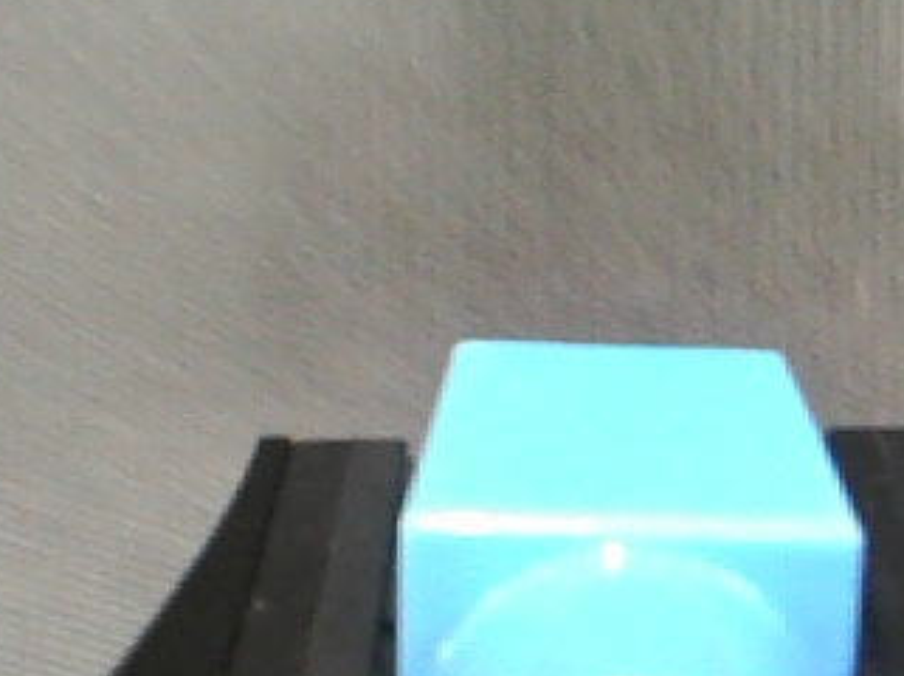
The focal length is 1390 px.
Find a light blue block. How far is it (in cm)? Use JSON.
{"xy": [612, 446], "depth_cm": 10.0}
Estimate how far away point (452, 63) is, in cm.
17.1
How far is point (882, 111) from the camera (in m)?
0.170
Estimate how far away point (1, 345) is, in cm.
17.3
